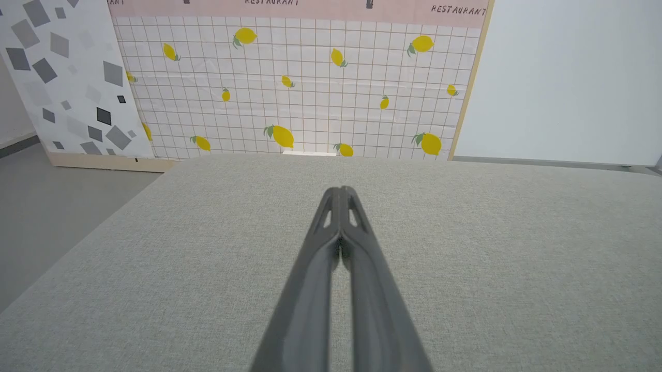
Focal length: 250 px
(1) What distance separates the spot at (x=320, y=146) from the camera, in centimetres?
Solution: 103.3 cm.
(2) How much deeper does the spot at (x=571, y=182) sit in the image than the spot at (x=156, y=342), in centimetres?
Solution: 23.5 cm.
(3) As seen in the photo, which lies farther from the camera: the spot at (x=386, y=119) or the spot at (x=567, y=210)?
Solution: The spot at (x=386, y=119).
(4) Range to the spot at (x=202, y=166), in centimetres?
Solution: 46.8 cm.
